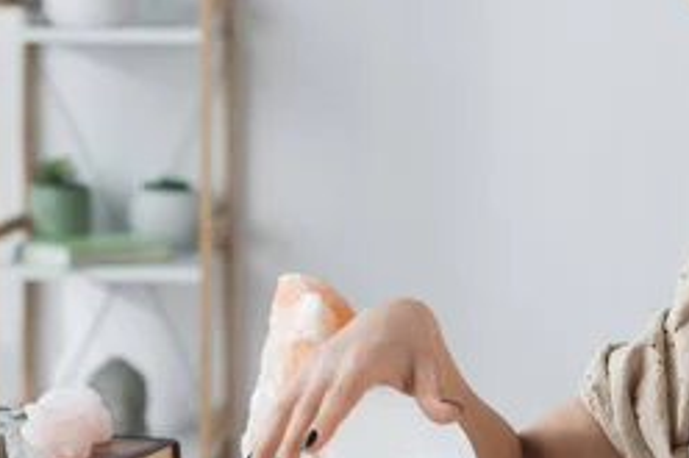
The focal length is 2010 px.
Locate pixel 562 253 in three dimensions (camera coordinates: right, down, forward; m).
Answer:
(0.40, 0.05, 3.72)

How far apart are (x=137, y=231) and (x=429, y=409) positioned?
2.26 meters

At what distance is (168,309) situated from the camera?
3.77 meters

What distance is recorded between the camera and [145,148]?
3.72m

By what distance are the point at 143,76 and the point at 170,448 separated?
6.45 feet

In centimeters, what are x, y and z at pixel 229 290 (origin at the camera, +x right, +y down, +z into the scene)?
(-21, 11, 374)

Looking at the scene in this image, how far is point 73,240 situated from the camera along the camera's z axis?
139 inches

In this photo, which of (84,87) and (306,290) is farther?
(84,87)

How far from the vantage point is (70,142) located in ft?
12.2

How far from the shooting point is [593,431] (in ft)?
5.76

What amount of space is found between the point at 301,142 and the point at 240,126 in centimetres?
12

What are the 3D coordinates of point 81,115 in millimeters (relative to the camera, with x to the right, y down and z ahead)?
(-482, -209, 3720)

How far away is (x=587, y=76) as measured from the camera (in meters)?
3.69

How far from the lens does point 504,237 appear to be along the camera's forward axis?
12.2ft

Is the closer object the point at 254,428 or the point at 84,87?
the point at 254,428

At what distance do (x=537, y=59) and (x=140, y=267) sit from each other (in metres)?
0.83

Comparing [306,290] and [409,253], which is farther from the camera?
[409,253]

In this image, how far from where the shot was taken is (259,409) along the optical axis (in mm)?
1417

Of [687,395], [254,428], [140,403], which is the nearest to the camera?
[254,428]

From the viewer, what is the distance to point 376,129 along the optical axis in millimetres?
3711

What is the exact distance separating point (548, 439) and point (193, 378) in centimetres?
205

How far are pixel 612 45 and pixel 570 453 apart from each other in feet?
6.68

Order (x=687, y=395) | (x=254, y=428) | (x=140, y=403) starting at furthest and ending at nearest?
(x=140, y=403)
(x=687, y=395)
(x=254, y=428)
